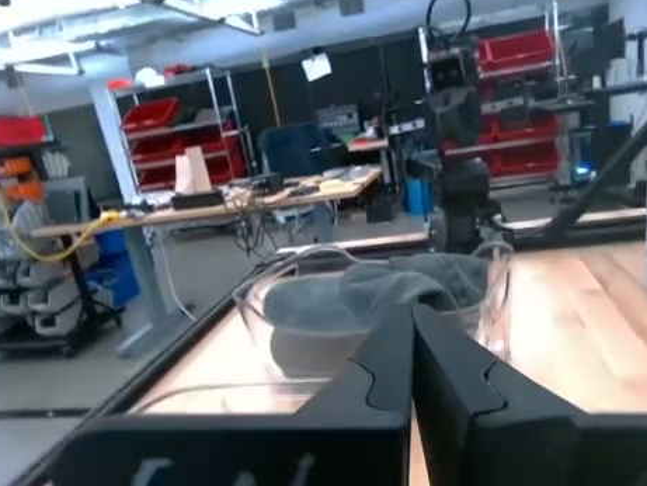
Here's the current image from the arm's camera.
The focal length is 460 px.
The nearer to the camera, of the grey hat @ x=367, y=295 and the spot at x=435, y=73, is the grey hat @ x=367, y=295.
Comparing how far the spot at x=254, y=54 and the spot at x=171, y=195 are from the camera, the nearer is the spot at x=171, y=195.
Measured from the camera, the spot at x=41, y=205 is 8.9 feet away.
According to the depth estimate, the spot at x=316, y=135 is 9.8 feet from the camera.
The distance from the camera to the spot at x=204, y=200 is 7.8 feet.
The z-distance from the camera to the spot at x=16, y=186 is 8.9 feet.
